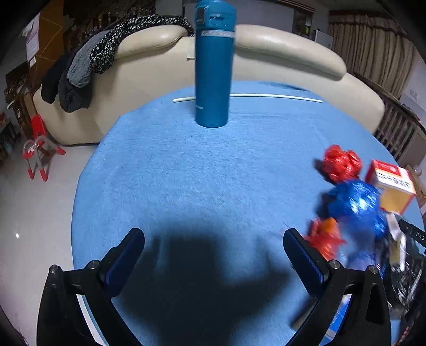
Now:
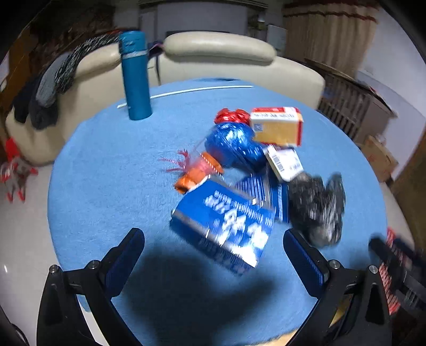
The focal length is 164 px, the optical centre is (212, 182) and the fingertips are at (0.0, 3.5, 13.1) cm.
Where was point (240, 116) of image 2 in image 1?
[354, 162]
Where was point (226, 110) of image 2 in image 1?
[338, 148]
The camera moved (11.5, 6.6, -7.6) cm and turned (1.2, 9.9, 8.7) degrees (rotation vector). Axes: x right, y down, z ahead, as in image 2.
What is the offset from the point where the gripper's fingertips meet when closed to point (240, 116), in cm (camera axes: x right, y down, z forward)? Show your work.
In image 1: (354, 162)
Lens distortion: too large to triangulate
Estimated depth ~ 27.3 cm
Right of the camera ~ 5.1 cm
Down from the camera ~ -11.8 cm
Offset = (right, down, depth) - fingertips = (5.1, -11.8, 27.3) - (0.0, 3.5, 13.1) = (5.1, -15.3, 14.2) cm
Between the fingers? no
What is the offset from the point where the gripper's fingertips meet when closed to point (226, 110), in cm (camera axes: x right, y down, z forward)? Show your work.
In image 1: (338, 148)
Lens distortion: too large to triangulate
Estimated depth ~ 29.2 cm
Right of the camera ~ 2.8 cm
Down from the camera ~ -13.8 cm
Offset = (right, down, depth) - fingertips = (2.8, -13.8, 29.2) - (0.0, 3.5, 13.1) = (2.8, -17.3, 16.1) cm
Between the fingers? no
